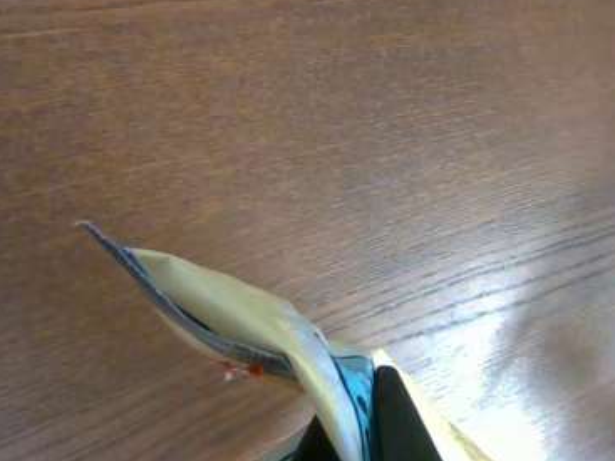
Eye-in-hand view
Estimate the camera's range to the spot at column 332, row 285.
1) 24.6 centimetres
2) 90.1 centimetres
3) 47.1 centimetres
1)
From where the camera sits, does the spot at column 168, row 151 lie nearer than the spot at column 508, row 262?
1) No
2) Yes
2)
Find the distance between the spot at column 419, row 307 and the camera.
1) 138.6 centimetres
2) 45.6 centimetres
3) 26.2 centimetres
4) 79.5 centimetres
3)
